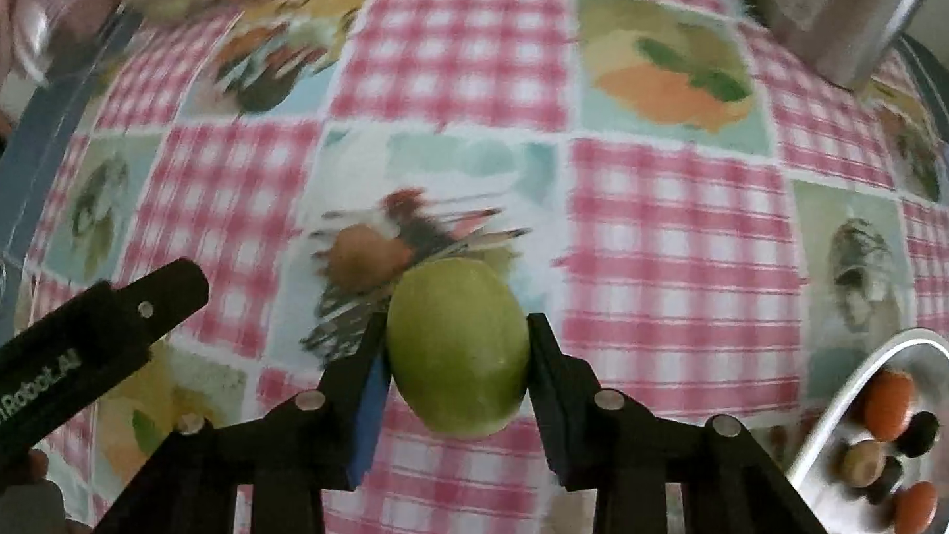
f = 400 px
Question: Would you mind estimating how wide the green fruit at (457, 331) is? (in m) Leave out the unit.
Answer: 0.036

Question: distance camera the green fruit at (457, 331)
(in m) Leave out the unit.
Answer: 0.093

